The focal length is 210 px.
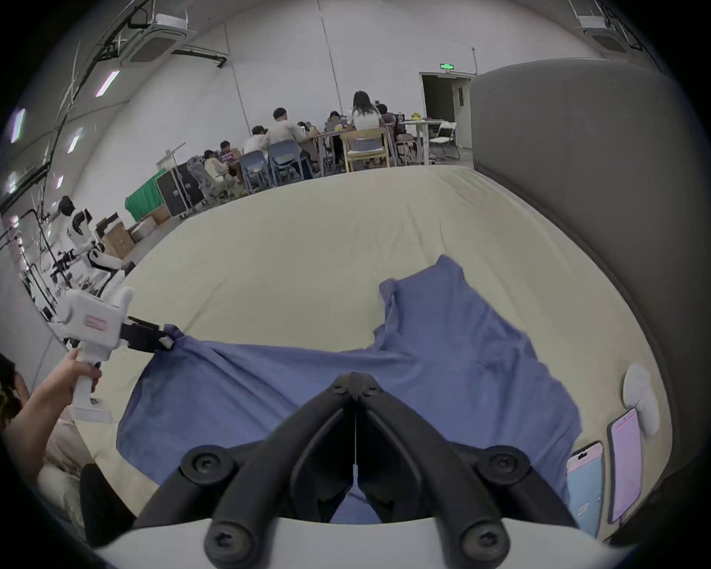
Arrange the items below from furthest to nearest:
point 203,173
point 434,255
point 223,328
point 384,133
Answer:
1. point 203,173
2. point 384,133
3. point 434,255
4. point 223,328

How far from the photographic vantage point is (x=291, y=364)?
26.4 cm

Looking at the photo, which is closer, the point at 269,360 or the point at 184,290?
the point at 269,360

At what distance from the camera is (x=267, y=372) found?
25.2cm

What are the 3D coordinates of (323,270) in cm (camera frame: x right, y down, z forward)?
(-6.3, -2.7, 42.7)

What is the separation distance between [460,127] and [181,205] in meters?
7.762

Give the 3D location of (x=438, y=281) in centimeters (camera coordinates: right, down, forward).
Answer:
(14.1, -0.6, 34.9)

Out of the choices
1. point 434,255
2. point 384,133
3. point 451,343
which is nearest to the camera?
point 451,343

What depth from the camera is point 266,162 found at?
108.98 inches

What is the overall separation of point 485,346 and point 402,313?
0.128 m

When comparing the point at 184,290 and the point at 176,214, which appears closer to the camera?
the point at 184,290

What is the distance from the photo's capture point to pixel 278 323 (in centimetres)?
34.1

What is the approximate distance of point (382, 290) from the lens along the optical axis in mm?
350

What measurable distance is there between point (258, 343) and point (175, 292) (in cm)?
41.3

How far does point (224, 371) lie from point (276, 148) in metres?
3.062

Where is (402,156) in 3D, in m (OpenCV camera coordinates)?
(0.861, -2.348, 3.436)

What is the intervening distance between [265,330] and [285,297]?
0.076 m

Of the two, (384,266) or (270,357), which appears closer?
(270,357)

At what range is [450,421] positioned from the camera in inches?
7.33

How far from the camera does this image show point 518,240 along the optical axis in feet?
1.325

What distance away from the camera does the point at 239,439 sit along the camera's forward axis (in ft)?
0.611

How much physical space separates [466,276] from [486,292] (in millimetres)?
49

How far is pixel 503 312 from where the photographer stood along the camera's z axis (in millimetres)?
278
